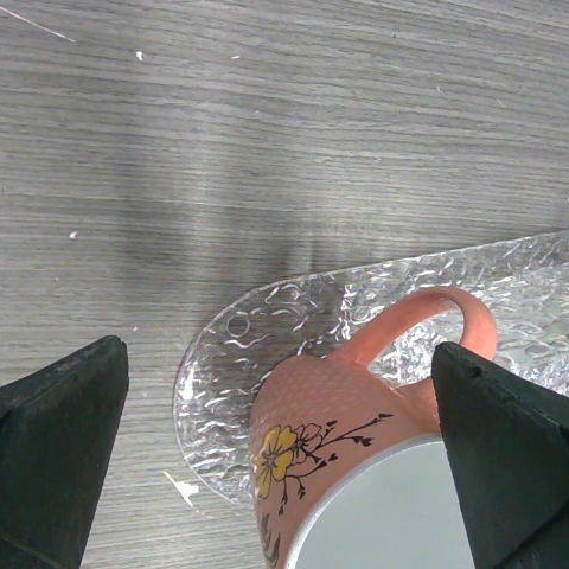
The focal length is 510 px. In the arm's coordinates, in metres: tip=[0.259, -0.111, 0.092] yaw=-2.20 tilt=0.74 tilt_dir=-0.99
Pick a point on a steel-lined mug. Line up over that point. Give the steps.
Steel-lined mug: pixel (333, 421)
Going straight down, the gripper lands at: (225, 295)
Offset right in the picture ≈ 0.016 m
Offset up in the picture ≈ -0.024 m
Picture right, in the arm's axes = (cos(yaw), sin(yaw)) = (cos(-2.20), sin(-2.20)) = (-0.589, -0.808)
Picture up, in the arm's axes = (-sin(yaw), cos(yaw)) = (0.808, -0.589)
Move = offset right · picture right + offset up · picture up = 0.016 · (-0.589, -0.808) + (-0.024) · (0.808, -0.589) = (-0.029, 0.001) m
Goal = tip + move = (0.259, -0.111) + (-0.029, 0.001) = (0.230, -0.110) m
Length of the move = √((-0.029)² + 0.001²) = 0.029 m
Lined up already (within 0.02 m)? 0.029 ≥ 0.02, so no
